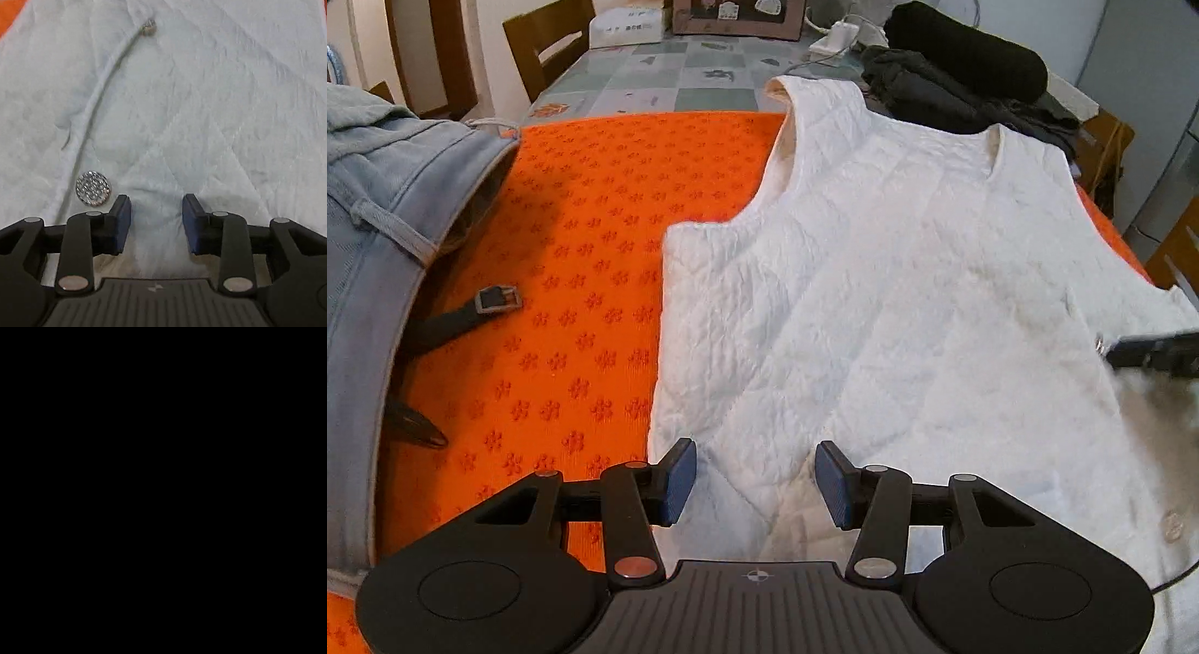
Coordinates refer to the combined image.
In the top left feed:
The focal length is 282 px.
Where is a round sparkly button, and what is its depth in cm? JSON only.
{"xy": [93, 188], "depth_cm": 17.6}
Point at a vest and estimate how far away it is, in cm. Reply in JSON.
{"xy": [201, 77], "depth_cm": 21.4}
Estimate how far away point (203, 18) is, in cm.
26.3
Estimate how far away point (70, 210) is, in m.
0.169
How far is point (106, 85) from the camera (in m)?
0.226
